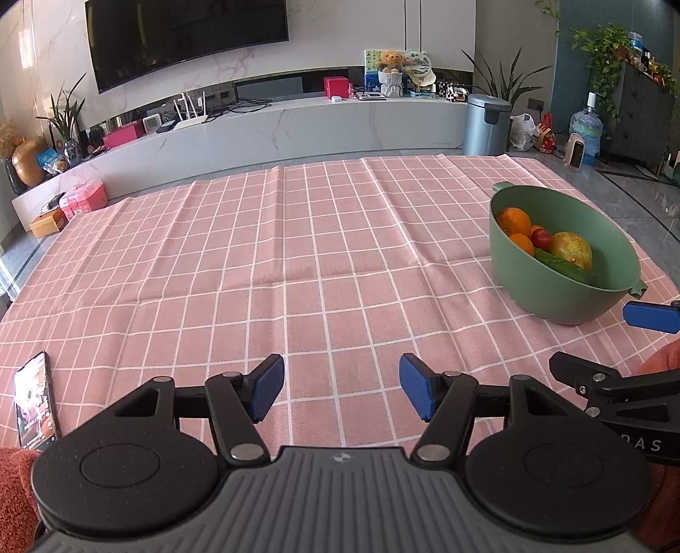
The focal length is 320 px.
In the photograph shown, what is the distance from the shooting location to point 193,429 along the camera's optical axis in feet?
0.719

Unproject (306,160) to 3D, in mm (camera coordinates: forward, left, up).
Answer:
(1645, 185, 688)

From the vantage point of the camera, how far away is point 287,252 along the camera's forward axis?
38.6 cm

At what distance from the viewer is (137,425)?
0.062 metres

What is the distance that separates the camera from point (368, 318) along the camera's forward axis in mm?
306

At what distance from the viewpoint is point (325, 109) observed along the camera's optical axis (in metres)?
1.496

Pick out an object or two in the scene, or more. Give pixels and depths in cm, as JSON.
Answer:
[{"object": "green bowl", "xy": [565, 294], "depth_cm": 22.9}]

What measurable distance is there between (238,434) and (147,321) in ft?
1.032

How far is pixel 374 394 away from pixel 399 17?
199.4cm

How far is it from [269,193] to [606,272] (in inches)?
20.40

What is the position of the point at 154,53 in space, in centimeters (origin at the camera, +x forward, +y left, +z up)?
(117.8, 104.1, 129.5)

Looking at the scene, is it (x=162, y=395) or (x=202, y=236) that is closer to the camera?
(x=162, y=395)

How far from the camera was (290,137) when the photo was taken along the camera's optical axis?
1.582m

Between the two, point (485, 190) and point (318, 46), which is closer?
point (485, 190)

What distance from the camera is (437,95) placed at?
1.598 metres

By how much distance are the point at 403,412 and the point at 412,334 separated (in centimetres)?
7.9

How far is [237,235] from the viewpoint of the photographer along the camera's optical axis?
424 mm
